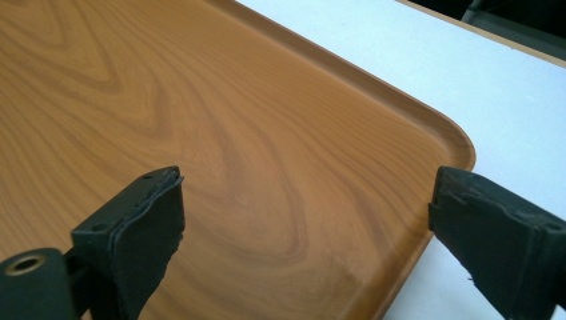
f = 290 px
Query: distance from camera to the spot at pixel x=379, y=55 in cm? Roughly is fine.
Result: 27 centimeters
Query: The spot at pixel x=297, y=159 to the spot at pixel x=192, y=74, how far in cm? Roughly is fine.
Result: 10 centimeters
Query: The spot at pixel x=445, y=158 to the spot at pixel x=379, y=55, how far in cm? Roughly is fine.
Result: 13 centimeters
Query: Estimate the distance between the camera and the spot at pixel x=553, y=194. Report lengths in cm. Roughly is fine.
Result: 17 centimeters
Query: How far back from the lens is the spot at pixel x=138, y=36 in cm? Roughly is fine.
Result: 22 centimeters
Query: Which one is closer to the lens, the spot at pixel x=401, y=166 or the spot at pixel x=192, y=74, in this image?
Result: the spot at pixel x=401, y=166
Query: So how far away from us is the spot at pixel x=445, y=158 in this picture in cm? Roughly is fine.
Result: 17 centimeters
